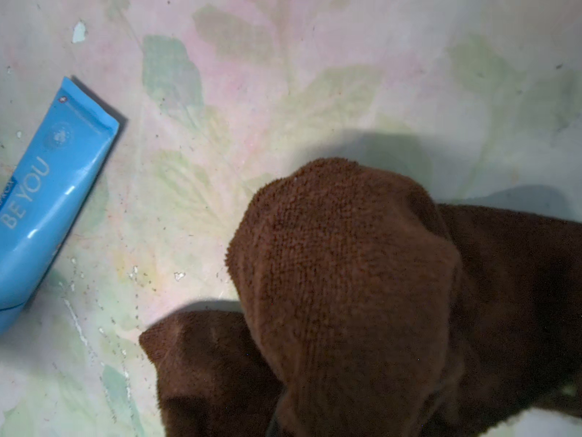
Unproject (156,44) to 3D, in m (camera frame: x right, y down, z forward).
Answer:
(-0.072, -0.088, 0.140)

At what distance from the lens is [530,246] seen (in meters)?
0.086

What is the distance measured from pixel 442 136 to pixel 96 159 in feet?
0.584

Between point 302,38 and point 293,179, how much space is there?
0.073m

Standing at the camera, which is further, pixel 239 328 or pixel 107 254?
pixel 107 254

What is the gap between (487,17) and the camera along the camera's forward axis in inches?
3.63

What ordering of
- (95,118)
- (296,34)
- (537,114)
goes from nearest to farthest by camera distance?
(537,114) → (296,34) → (95,118)

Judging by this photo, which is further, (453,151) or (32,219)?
(32,219)

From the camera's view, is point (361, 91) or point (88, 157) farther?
point (88, 157)

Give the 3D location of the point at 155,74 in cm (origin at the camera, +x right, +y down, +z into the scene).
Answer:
(-7.3, -7.3, 14.1)

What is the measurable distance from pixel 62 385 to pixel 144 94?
0.195 metres

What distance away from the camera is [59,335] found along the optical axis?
0.583 feet

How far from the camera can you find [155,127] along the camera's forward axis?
14.3 cm

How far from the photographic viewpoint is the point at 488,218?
0.092 metres

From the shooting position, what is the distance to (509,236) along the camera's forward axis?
0.290ft

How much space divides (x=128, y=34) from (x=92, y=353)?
0.185m

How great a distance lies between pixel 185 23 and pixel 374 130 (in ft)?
0.368

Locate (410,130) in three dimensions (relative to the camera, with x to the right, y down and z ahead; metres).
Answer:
(0.052, -0.035, 0.103)

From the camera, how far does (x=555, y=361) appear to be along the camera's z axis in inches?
3.33

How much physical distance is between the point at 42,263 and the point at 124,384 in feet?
0.288

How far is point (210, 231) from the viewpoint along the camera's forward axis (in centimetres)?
13.6

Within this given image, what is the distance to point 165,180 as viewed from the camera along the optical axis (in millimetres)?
142

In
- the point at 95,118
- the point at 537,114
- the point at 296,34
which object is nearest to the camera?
the point at 537,114
